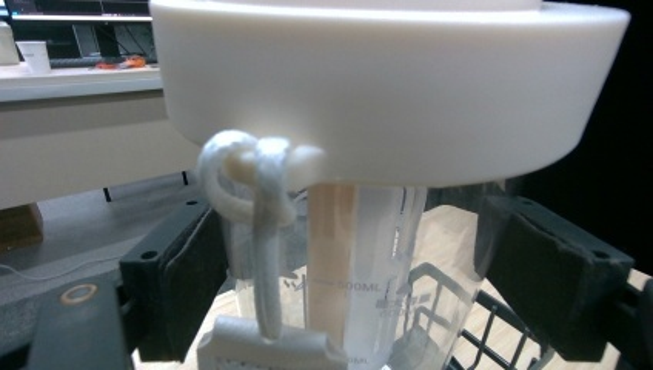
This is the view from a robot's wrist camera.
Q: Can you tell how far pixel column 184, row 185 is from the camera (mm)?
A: Estimated at 2033mm.
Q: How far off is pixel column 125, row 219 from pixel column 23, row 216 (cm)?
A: I'd say 38.6cm.
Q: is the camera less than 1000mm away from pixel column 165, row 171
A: no
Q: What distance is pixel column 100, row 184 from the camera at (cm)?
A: I'd say 129.4cm.
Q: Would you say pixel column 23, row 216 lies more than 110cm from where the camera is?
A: yes
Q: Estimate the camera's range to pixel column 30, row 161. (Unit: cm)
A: Close to 114.1cm.
